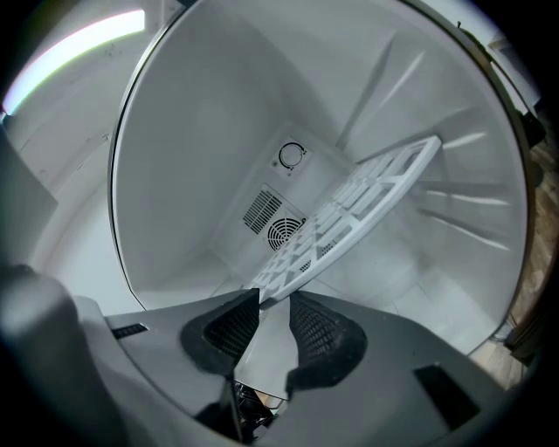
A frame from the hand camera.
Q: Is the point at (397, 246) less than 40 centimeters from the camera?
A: Yes
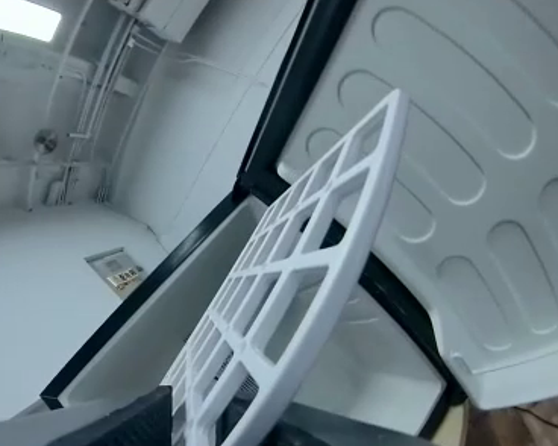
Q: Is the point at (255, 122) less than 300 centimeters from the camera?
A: Yes
